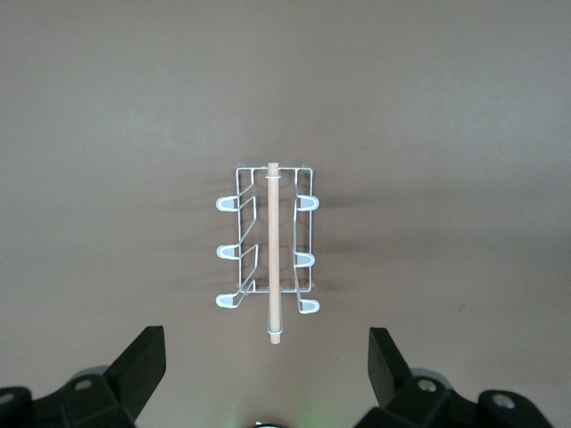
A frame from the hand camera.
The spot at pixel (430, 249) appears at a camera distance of 25.5 inches.
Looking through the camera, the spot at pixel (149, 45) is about 22.5 inches away.
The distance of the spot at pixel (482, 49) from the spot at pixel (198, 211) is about 22.3 inches.
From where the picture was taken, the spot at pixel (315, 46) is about 22.7 inches away.
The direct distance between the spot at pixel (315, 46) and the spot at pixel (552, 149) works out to 18.2 inches.
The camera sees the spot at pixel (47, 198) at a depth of 24.2 inches.
